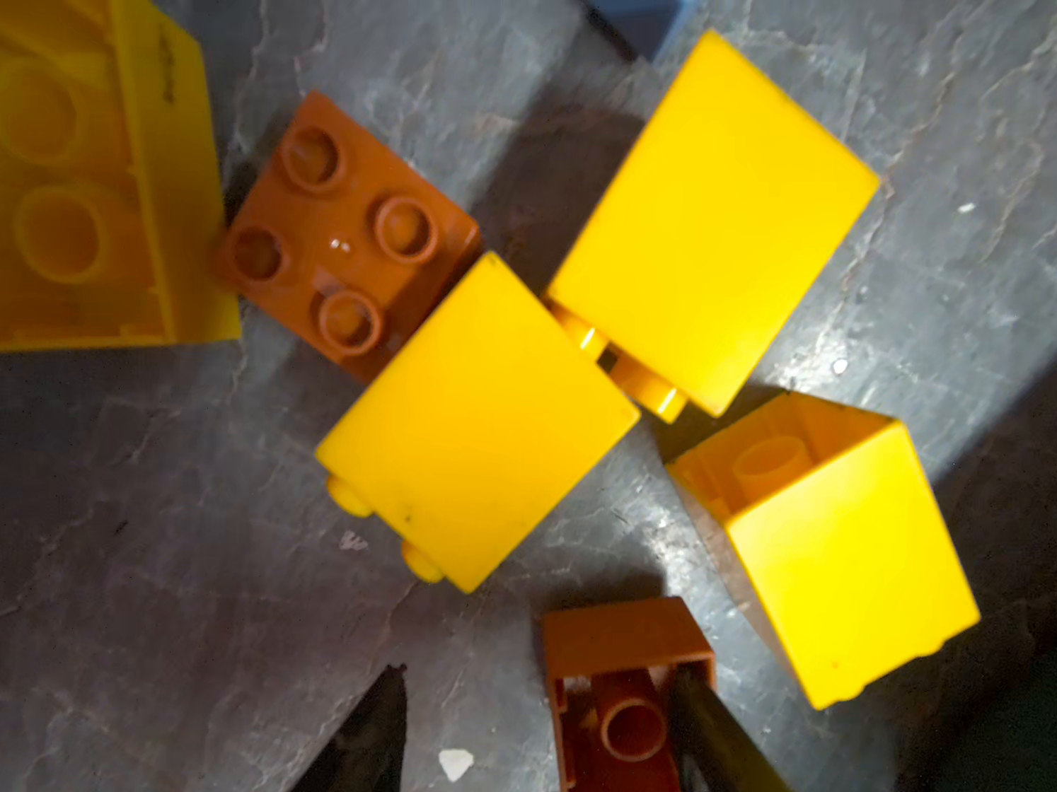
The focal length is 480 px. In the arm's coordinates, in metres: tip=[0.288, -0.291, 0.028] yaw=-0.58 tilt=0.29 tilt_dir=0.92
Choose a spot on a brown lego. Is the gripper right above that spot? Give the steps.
Brown lego: at (616, 649)
Spot straight below the gripper: (532, 636)
Error right in the picture ≈ 0.016 m
Error up in the picture ≈ 0.007 m (as if seen from straight overhead; perspective puts the point's pixel below the landing spot)
Picture right, in the arm's axes = (cos(yaw), sin(yaw)) = (cos(-0.58), sin(-0.58)) = (0.836, -0.548)
Picture up, in the arm's axes = (-sin(yaw), cos(yaw)) = (0.548, 0.836)
Move = error right * picture right + error up * picture up = 0.016 * (0.836, -0.548) + 0.007 * (0.548, 0.836) = (0.017, -0.003) m
New position = tip + move = (0.288, -0.291) + (0.017, -0.003) = (0.305, -0.294) m
Length of the move = sqrt(0.017^2 + (-0.003)^2) = 0.017 m
Lined up (within 0.02 m)? 0.017 < 0.02, so yes
